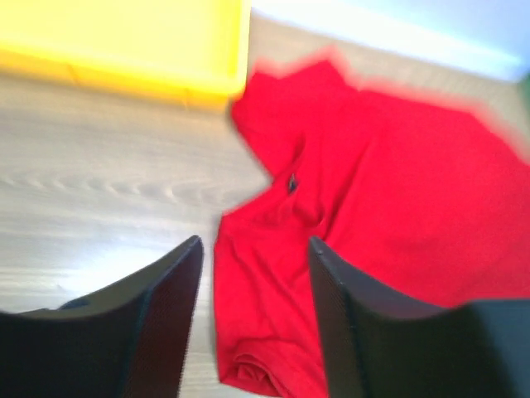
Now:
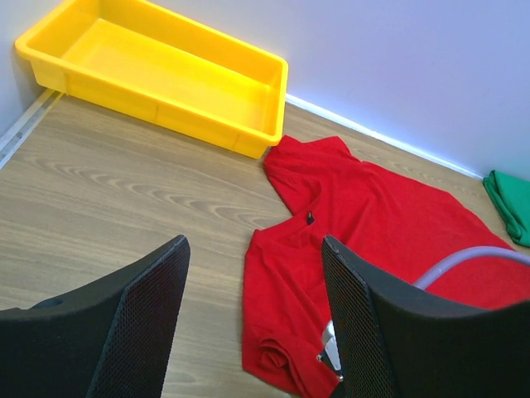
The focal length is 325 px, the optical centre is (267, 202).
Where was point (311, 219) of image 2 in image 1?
[295, 184]
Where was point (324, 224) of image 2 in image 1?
[311, 187]
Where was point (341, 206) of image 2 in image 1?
[333, 157]
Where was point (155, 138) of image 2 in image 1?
[81, 101]
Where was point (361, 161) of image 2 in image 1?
[359, 89]
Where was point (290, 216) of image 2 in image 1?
[268, 183]
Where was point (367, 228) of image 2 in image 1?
[365, 181]
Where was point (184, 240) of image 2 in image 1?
on the gripper
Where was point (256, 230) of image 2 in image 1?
[224, 214]
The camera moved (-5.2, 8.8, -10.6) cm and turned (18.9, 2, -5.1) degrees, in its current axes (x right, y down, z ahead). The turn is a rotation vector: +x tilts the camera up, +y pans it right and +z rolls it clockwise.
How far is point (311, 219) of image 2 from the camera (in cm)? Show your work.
In image 1: (295, 184)
Lens distortion: small
Corrected for the turn = (295, 184) rotated by (-18.9, -2, 5.1) degrees = (281, 296)
Parallax in y = 296 - 219 = 77 px
Pixels from centre = 296 - 202 = 94 px
Depth = (focal length * move down - pixels from centre * move ahead) / parallax = (325 * 8.8 - 94 * (-10.6)) / 77 = (2860 - (-996.4)) / 77 = 3856.4 / 77 = 50.1 cm
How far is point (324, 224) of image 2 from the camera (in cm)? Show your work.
In image 1: (311, 187)
Lens distortion: small
Corrected for the turn = (311, 187) rotated by (-18.9, -2, 5.1) degrees = (297, 300)
Parallax in y = 300 - 224 = 76 px
Pixels from centre = 300 - 202 = 98 px
Depth = (focal length * move down - pixels from centre * move ahead) / parallax = (325 * 8.8 - 98 * (-10.6)) / 76 = (2860 - (-1038.8)) / 76 = 3898.8 / 76 = 51.3 cm
